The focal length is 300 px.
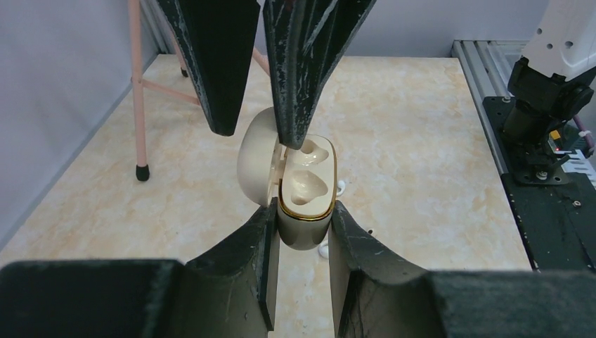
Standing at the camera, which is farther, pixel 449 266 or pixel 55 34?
pixel 55 34

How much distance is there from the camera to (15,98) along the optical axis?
471 mm

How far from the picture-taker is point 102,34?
623 millimetres

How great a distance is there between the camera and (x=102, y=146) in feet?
1.805

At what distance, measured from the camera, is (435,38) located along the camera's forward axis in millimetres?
695

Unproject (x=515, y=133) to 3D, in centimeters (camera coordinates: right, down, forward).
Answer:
(32.8, -5.5, 46.3)

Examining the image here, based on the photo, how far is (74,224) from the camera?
444mm

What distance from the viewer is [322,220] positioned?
0.370 feet

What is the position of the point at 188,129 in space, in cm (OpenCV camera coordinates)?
(-21.3, -7.4, 56.3)

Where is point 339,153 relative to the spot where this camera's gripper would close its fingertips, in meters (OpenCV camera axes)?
(0.061, -0.045, 0.352)

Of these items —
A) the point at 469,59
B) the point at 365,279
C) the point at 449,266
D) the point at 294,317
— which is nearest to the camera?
the point at 365,279

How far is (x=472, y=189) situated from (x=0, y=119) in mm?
708

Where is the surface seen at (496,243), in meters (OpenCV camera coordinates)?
(0.248, 0.095, 0.385)

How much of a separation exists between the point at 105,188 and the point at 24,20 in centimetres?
29.5

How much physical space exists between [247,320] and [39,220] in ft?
1.806

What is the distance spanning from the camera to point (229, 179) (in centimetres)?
48.0

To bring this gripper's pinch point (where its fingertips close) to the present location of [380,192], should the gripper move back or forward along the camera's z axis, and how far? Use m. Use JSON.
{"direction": "forward", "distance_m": 0.297}

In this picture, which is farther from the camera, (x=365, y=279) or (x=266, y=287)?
(x=266, y=287)

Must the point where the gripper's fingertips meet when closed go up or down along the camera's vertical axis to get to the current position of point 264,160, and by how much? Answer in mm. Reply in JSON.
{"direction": "up", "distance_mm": 22}

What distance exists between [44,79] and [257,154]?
603 mm

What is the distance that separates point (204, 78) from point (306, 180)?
0.176 ft

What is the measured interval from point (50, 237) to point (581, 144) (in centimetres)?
81.8

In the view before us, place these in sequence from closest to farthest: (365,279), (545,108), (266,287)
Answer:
(365,279) → (266,287) → (545,108)

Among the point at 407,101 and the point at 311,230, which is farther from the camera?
the point at 407,101

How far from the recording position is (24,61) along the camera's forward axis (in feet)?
1.579

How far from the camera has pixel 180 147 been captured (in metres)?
0.533

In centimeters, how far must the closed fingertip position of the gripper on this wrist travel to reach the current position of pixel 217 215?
31.8
